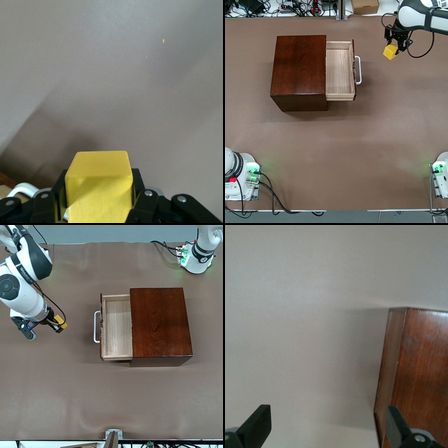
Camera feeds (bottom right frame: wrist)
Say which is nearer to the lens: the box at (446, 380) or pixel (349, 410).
the box at (446, 380)
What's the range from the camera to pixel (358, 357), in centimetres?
around 61.9 centimetres
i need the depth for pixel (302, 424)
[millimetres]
around 669 millimetres
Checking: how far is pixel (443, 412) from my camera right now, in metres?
around 0.402 metres
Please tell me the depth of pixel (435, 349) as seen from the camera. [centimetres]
around 38.7 centimetres
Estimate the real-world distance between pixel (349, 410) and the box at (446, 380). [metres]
around 0.348 metres
